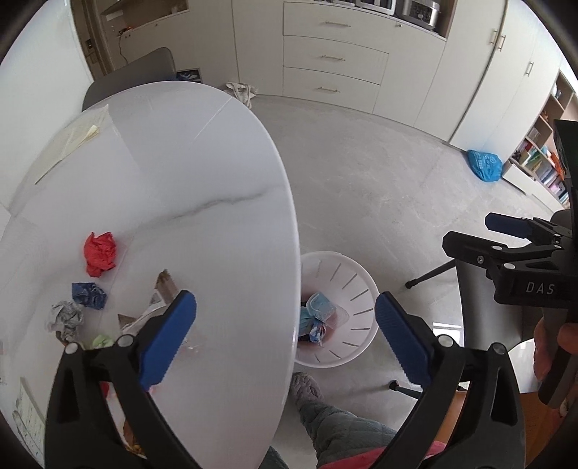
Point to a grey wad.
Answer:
(67,319)

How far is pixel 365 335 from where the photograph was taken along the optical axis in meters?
0.422

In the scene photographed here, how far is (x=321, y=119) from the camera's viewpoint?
157.1 centimetres

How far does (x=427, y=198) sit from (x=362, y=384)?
117.8 cm

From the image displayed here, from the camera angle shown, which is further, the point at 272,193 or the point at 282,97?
the point at 282,97

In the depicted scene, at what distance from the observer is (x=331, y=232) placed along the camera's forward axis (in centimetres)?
111.0

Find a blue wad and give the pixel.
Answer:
(88, 295)

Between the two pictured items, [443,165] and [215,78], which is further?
[215,78]

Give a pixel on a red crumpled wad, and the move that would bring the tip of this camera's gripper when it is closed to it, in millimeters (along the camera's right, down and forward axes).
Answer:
(100, 252), offset (-232, -13, 77)

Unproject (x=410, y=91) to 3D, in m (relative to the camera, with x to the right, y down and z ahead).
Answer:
(0.996, -1.135, 1.275)

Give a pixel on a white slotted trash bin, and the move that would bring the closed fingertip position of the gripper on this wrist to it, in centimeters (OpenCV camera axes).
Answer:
(356, 274), offset (16.3, 5.3, 35.3)

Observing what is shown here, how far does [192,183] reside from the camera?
295mm

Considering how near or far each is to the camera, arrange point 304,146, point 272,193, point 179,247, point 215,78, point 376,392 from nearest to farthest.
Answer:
1. point 179,247
2. point 272,193
3. point 376,392
4. point 304,146
5. point 215,78

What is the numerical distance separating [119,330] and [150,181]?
8.93 inches

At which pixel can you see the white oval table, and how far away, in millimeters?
[216, 180], 296 millimeters

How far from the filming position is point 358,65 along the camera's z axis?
4.097ft

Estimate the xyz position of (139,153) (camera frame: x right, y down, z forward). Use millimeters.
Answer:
(-274, -154, 334)

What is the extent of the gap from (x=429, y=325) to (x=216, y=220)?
1125 millimetres

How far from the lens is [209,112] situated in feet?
1.260

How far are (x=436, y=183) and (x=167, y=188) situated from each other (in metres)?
1.659

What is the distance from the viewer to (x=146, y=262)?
0.779 feet

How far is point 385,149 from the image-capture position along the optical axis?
1442 mm
